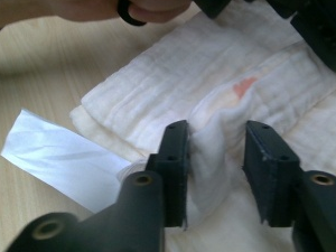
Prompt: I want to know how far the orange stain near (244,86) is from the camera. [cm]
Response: ~10.7 cm

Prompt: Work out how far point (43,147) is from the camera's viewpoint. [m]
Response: ~0.166 m

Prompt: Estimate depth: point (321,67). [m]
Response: ~0.109 m

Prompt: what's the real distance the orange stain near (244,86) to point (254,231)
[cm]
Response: ~6.5 cm

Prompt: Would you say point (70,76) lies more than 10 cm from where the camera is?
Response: Yep

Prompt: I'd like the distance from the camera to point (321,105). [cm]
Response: ~10.6 cm

